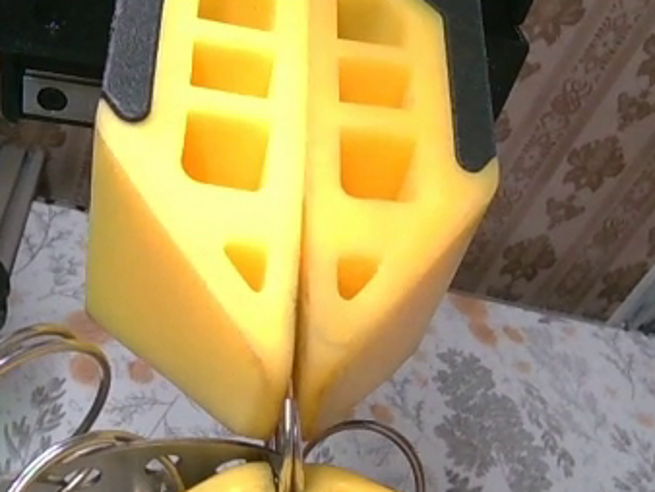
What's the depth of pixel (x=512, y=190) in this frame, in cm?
83 centimetres.
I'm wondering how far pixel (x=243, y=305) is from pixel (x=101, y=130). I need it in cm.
3 centimetres.
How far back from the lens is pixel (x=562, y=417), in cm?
72 centimetres.
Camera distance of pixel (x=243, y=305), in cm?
8 centimetres.
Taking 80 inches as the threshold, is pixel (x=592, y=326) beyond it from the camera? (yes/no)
No.
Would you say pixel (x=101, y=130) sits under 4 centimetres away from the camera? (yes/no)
No.
